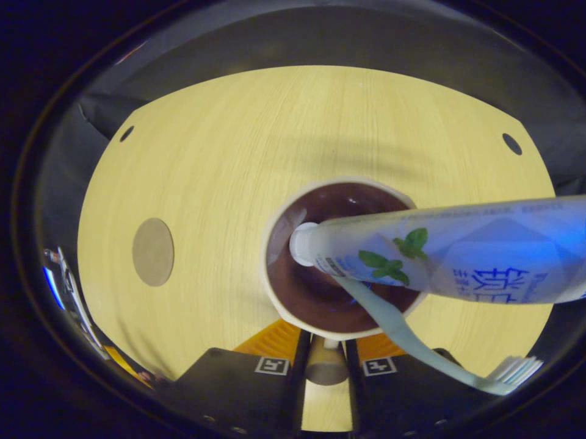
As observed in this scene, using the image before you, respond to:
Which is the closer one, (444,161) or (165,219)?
(444,161)

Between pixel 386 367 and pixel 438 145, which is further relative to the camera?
pixel 438 145

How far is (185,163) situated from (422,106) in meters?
0.336

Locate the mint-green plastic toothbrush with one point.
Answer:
[419,350]

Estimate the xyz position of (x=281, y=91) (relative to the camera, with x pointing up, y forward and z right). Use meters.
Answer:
(0.213, 0.231, -0.028)

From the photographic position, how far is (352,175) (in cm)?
17.6

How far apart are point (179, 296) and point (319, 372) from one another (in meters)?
0.175

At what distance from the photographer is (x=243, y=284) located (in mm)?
163

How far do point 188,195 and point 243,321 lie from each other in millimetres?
159

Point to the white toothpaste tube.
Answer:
(455, 253)

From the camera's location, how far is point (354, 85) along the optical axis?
21.9cm

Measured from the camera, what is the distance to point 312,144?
0.632 feet

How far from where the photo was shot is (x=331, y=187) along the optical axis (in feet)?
0.278

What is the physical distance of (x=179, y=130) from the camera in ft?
0.795

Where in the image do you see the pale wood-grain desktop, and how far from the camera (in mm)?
(229, 182), 194 mm

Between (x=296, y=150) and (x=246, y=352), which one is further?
(x=296, y=150)

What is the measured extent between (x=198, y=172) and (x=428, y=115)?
31.1 centimetres

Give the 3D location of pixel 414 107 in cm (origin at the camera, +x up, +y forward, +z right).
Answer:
(18.4, 19.1, 15.9)

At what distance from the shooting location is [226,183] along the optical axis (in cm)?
19.4

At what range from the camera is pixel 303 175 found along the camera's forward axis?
18.3 centimetres
